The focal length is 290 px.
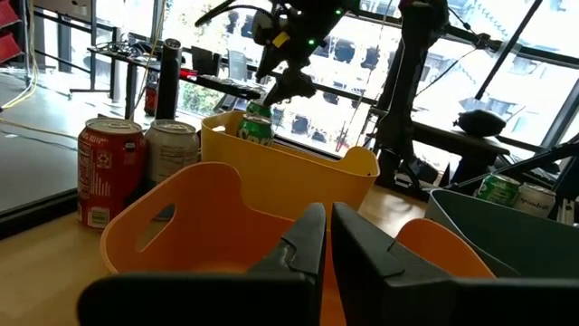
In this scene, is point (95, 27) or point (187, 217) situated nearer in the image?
point (187, 217)

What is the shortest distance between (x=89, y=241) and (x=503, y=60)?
3.693 ft

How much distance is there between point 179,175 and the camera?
0.266 meters

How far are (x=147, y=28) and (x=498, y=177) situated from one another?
3933 mm

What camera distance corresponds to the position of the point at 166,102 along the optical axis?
2.118m

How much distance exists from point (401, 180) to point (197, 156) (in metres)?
0.584

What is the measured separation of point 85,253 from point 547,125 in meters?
4.125

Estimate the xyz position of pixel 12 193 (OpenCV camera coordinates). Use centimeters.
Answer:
(-34.2, 3.3, 35.4)

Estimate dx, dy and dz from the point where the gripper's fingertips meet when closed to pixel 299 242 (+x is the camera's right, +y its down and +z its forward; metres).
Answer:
(-0.008, 0.000, -0.037)

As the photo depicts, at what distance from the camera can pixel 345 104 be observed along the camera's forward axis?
131.57 inches

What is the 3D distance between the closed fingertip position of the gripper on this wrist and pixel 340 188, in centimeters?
30.8

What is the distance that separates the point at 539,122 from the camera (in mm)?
3129

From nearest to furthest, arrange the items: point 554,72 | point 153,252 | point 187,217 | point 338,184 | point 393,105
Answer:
point 153,252 → point 187,217 → point 338,184 → point 393,105 → point 554,72

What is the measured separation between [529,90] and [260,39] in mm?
3709

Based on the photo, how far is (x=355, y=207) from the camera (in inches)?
17.13

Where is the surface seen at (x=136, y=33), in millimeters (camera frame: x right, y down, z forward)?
(-1879, -1590, 3496)

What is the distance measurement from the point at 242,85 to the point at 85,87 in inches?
106.41

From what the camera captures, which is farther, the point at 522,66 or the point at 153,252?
the point at 522,66

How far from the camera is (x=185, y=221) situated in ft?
0.942

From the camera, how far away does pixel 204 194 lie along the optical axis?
305 millimetres

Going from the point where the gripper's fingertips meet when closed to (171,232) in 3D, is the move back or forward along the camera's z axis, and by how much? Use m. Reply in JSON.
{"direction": "forward", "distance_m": 0.156}

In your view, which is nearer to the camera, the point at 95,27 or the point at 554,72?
the point at 554,72

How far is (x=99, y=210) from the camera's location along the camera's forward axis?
328 mm

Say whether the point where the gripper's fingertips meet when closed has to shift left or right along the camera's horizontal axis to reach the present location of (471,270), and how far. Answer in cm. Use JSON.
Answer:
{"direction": "right", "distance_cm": 15.3}

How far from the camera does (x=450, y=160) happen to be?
112.5cm

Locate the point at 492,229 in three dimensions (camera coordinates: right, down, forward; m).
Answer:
(0.313, 0.099, 0.452)

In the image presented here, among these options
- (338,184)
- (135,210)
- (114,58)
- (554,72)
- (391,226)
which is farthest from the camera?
(554,72)
